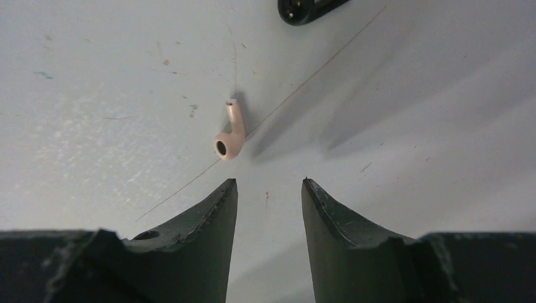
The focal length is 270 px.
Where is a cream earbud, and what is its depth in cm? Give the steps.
Position in the image: (229, 141)
Endpoints: (223, 159), (240, 108)
Apparent size = sqrt((240 - 223)^2 + (159 - 108)^2) = 54 px
Actual size ≈ 2.9 cm
Depth = focal length * actual size / apparent size = 270 * 2.9 / 54 = 14.5 cm
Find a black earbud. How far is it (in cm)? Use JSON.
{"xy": [300, 16], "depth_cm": 11.1}
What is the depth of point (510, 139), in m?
0.159
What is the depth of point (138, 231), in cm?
18.7
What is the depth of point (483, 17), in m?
0.122
